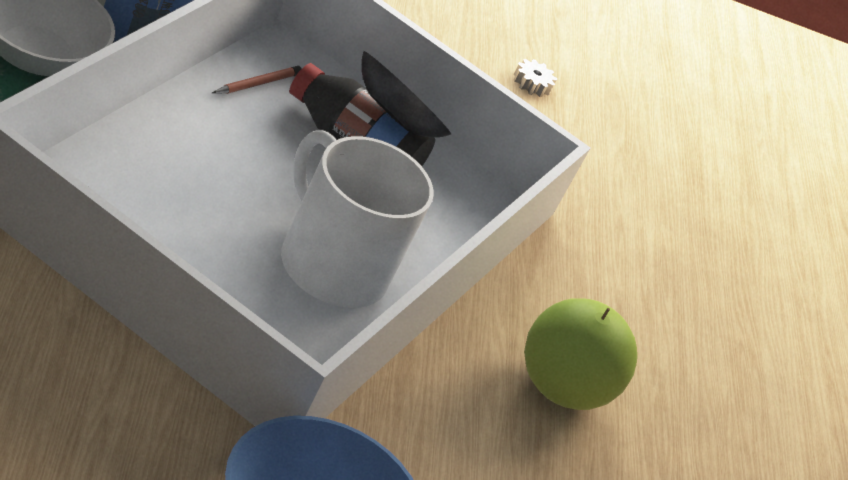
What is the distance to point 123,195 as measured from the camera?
138.6 centimetres

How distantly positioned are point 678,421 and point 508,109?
0.960ft

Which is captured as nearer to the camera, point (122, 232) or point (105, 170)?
point (122, 232)

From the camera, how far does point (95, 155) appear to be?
140.7 cm

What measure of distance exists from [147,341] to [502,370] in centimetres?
27.5

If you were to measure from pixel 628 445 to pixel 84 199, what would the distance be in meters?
0.439

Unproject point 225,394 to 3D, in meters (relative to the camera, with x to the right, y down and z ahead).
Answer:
(-0.133, 0.104, 1.274)

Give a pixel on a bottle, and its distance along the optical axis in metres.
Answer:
[353, 112], 1.495 metres

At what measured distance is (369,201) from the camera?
142.5 centimetres

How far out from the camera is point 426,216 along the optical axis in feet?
4.930

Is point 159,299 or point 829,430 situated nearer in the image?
point 159,299

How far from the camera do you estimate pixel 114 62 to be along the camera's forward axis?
139.7 centimetres

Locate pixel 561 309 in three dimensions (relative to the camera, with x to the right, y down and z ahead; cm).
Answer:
(10.0, 5.0, 137.7)

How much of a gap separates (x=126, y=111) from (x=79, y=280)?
202mm

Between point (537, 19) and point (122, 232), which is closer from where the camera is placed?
point (122, 232)

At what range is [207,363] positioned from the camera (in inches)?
50.01

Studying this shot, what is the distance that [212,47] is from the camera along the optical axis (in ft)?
5.057

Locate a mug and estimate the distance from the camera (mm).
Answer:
(349,234), 1343 mm

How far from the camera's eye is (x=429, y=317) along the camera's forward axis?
1.395 m
